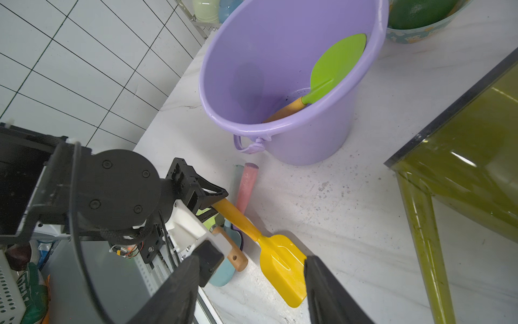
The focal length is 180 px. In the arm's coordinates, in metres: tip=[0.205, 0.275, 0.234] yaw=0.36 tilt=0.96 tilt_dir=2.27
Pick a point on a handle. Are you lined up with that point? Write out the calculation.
Handle: pixel (238, 259)
Going straight down, the gripper lands at: (314, 255)
Error right in the image: about -0.110 m
Error up in the image: about -0.007 m
Image right, in the arm's axes = (cos(yaw), sin(yaw)) = (cos(0.36), sin(0.36)) = (0.936, 0.352)
Image up, in the arm's axes = (-sin(yaw), cos(yaw)) = (-0.352, 0.936)
Move = error right * image right + error up * image up = -0.110 * (0.936, 0.352) + (-0.007) * (-0.352, 0.936) = (-0.100, -0.045) m
New position = tip + move = (0.205, 0.275) + (-0.100, -0.045) = (0.105, 0.230) m
Distance to move = sqrt((-0.100)^2 + (-0.045)^2) = 0.110 m
Lined up (within 0.02 m)? 0.110 >= 0.02, so no
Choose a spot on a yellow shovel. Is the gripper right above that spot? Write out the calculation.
Yellow shovel: pixel (283, 258)
Going straight down, the gripper lands at: (314, 255)
Error right in the image: about -0.042 m
Error up in the image: about -0.004 m
Image right, in the arm's axes = (cos(yaw), sin(yaw)) = (cos(0.36), sin(0.36)) = (0.936, 0.352)
Image up, in the arm's axes = (-sin(yaw), cos(yaw)) = (-0.352, 0.936)
Move = error right * image right + error up * image up = -0.042 * (0.936, 0.352) + (-0.004) * (-0.352, 0.936) = (-0.038, -0.019) m
New position = tip + move = (0.205, 0.275) + (-0.038, -0.019) = (0.167, 0.256) m
Distance to move = sqrt((-0.038)^2 + (-0.019)^2) = 0.042 m
Lined up (within 0.02 m)? 0.042 >= 0.02, so no
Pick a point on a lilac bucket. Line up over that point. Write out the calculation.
Lilac bucket: pixel (272, 39)
Going straight down, the gripper lands at: (314, 255)
Error right in the image: about -0.008 m
Error up in the image: about 0.288 m
Image right, in the arm's axes = (cos(yaw), sin(yaw)) = (cos(0.36), sin(0.36)) = (0.936, 0.352)
Image up, in the arm's axes = (-sin(yaw), cos(yaw)) = (-0.352, 0.936)
Move = error right * image right + error up * image up = -0.008 * (0.936, 0.352) + 0.288 * (-0.352, 0.936) = (-0.109, 0.267) m
New position = tip + move = (0.205, 0.275) + (-0.109, 0.267) = (0.096, 0.542) m
Distance to move = sqrt((-0.109)^2 + 0.267^2) = 0.288 m
Lined up already (within 0.02 m)? 0.288 >= 0.02, so no
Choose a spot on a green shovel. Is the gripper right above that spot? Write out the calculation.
Green shovel: pixel (337, 61)
Going straight down, the gripper lands at: (314, 255)
Error right in the image: about 0.073 m
Error up in the image: about 0.216 m
Image right, in the arm's axes = (cos(yaw), sin(yaw)) = (cos(0.36), sin(0.36)) = (0.936, 0.352)
Image up, in the arm's axes = (-sin(yaw), cos(yaw)) = (-0.352, 0.936)
Move = error right * image right + error up * image up = 0.073 * (0.936, 0.352) + 0.216 * (-0.352, 0.936) = (-0.008, 0.228) m
New position = tip + move = (0.205, 0.275) + (-0.008, 0.228) = (0.197, 0.503) m
Distance to move = sqrt((-0.008)^2 + 0.228^2) = 0.228 m
Lined up (within 0.02 m)? 0.228 >= 0.02, so no
